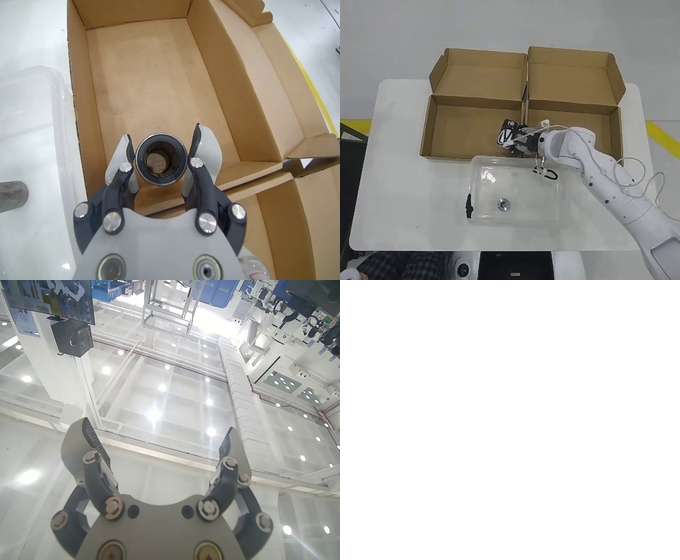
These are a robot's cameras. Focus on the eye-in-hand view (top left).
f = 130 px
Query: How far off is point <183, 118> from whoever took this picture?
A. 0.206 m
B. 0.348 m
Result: A
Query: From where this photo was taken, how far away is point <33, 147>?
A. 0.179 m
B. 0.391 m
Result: A
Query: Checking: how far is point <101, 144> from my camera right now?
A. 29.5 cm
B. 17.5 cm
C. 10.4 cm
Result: B
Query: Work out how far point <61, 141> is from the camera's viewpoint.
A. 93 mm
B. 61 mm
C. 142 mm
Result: A
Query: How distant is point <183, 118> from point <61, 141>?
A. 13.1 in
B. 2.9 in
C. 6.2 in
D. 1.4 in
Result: C
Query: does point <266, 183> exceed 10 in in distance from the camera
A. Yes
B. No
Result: B
